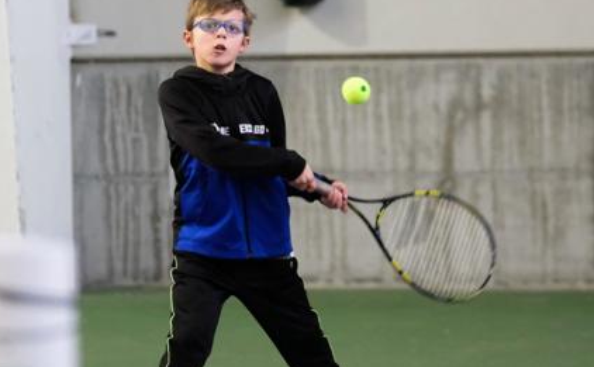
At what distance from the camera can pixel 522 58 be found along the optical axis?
889 inches

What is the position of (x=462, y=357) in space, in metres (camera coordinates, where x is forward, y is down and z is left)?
(17.34, 0.77, -0.73)

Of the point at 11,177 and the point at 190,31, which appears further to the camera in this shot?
the point at 11,177

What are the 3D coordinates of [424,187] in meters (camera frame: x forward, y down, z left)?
(22.78, 0.02, -0.74)

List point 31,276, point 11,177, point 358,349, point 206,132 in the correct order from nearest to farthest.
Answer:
point 31,276, point 206,132, point 358,349, point 11,177

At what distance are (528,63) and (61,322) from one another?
1778 cm

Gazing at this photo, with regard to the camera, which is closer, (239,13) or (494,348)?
(239,13)

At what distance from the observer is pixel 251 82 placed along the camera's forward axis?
1105 centimetres

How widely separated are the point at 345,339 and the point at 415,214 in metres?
3.21

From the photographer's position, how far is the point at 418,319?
19952 millimetres

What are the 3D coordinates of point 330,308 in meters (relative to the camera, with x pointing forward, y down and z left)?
(21.06, 0.67, -0.18)

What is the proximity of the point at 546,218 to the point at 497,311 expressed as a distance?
2.27m

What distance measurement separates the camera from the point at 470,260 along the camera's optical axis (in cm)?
1374

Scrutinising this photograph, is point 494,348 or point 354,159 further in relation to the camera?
point 354,159

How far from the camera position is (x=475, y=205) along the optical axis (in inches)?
904

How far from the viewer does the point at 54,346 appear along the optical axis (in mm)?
4894

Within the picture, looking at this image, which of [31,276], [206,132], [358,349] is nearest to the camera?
[31,276]

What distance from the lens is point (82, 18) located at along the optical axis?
2278 centimetres

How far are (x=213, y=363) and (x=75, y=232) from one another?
627 cm

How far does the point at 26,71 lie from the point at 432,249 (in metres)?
7.97

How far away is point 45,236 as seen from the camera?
869 inches

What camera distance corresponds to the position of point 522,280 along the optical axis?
22.8 m

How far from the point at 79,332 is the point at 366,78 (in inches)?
161
